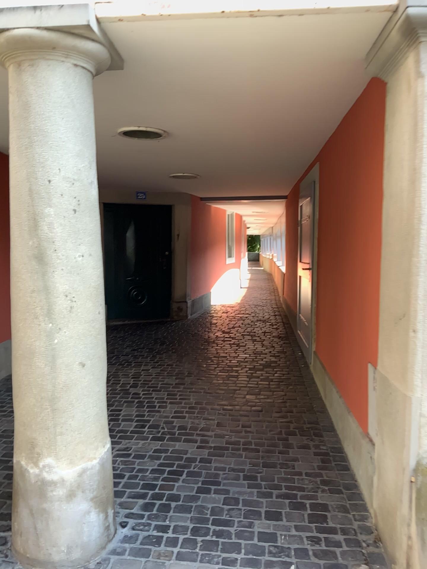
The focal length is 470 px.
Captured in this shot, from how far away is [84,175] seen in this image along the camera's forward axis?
197 centimetres

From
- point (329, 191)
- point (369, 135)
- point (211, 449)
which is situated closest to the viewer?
point (369, 135)

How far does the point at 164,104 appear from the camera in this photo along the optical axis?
2861 mm

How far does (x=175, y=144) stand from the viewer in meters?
4.06

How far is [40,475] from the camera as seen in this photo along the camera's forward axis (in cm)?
196

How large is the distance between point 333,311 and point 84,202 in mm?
2331

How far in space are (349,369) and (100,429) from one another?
163 centimetres

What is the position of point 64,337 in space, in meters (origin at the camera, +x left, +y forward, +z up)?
(0.62, 1.94, -0.23)

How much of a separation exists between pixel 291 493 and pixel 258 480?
214mm

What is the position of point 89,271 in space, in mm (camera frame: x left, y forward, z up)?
(529, 1990, 49)

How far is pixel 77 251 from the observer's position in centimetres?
195

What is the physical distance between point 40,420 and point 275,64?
192 cm

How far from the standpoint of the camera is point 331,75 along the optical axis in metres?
2.39

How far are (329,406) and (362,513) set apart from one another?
132 centimetres

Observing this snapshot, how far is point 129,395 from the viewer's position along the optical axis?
4.00m

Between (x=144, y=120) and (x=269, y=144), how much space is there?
1.25 meters

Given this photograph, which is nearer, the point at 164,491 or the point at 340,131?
the point at 164,491

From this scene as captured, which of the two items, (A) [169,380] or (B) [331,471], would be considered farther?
(A) [169,380]

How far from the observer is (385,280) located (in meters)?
2.04

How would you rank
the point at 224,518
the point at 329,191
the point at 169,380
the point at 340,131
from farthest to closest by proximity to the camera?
the point at 169,380 → the point at 329,191 → the point at 340,131 → the point at 224,518

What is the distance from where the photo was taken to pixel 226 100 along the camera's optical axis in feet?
9.12

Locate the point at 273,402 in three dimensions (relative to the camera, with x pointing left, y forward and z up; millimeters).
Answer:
(-485, 3873, -981)

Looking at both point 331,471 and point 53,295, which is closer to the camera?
point 53,295
